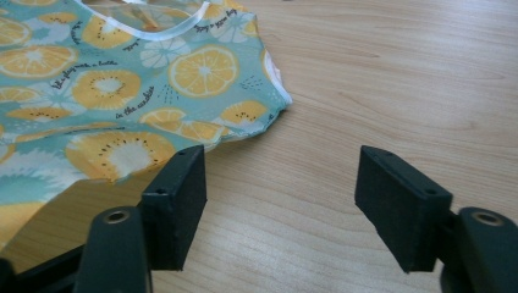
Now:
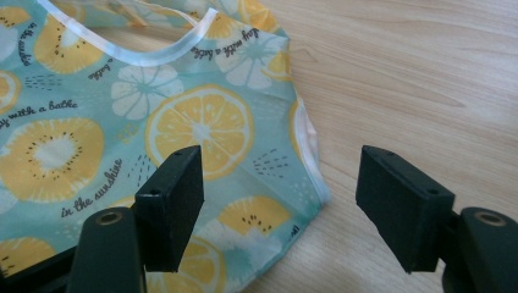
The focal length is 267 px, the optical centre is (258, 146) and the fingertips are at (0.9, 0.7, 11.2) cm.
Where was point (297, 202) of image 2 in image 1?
[270, 102]
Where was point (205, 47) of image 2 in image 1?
[203, 24]
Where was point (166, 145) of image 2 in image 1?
[182, 80]
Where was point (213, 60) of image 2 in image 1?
[209, 32]
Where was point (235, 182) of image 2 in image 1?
[229, 95]
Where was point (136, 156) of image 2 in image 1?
[162, 85]
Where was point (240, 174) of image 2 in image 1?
[232, 90]
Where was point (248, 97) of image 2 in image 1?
[233, 48]
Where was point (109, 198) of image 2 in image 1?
[146, 108]
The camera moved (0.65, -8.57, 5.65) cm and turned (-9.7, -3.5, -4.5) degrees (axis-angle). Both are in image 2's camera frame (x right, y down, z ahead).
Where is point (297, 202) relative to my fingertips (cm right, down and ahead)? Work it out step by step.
In image 1: (270, 102)
Lens distortion: small
Corrected for the turn = (270, 102) rotated by (9.7, 3.5, 4.5) degrees = (293, 55)
Parallax in y = 55 - 202 = -147 px
Pixels from centre = 55 - 146 = -91 px
Depth = (focal length * move down - pixels from centre * move ahead) / parallax = (267 * (-8.57) - (-91) * 5.65) / (-147) = (-2288.19 - (-514.15)) / (-147) = -1774.04 / (-147) = 12.1 cm
Right of the camera = (x - centre x) * depth / focal length = (297 - 258) * 12.1 / 267 = 1.8 cm
Down from the camera = (y - centre y) * depth / focal length = (202 - 146) * 12.1 / 267 = 2.5 cm
Offset = (right, down, depth) - fingertips = (1.8, 2.5, 12.1) - (0.9, 0.7, 11.2) = (0.9, 1.8, 0.9) cm
Between the fingers? no
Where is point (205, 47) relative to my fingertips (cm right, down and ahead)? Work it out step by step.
In image 1: (203, 24)
Lens distortion: small
Corrected for the turn = (203, 24) rotated by (9.7, 3.5, 4.5) degrees = (228, -38)
Parallax in y = -38 - 47 = -85 px
Pixels from centre = -38 - 146 = -184 px
Depth = (focal length * move down - pixels from centre * move ahead) / parallax = (267 * (-8.57) - (-184) * 5.65) / (-85) = (-2288.19 - (-1039.6)) / (-85) = -1248.59 / (-85) = 14.7 cm
Right of the camera = (x - centre x) * depth / focal length = (205 - 258) * 14.7 / 267 = -2.9 cm
Down from the camera = (y - centre y) * depth / focal length = (47 - 146) * 14.7 / 267 = -5.5 cm
Offset = (right, down, depth) - fingertips = (-2.9, -5.5, 14.7) - (0.9, 0.7, 11.2) = (-3.8, -6.2, 3.5) cm
Between the fingers? no
